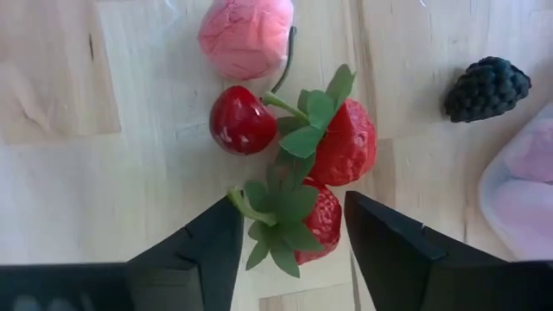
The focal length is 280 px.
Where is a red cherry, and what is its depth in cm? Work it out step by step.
Location: (243, 122)
Endpoints: (217, 99), (265, 147)
Apparent span = √((265 - 217)² + (147 - 99)²) = 68 px
Physical span ≈ 2.4 cm
Depth = focal length · physical span / apparent span = 280 · 2.4 / 68 = 9.9 cm
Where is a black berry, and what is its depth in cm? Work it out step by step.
Location: (488, 86)
Endpoints: (464, 73), (503, 112)
Apparent span = √((503 - 464)² + (112 - 73)²) = 55 px
Physical span ≈ 2.1 cm
Depth = focal length · physical span / apparent span = 280 · 2.1 / 55 = 10.7 cm
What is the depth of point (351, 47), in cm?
11.5
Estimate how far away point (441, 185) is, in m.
0.127
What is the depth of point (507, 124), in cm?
12.6
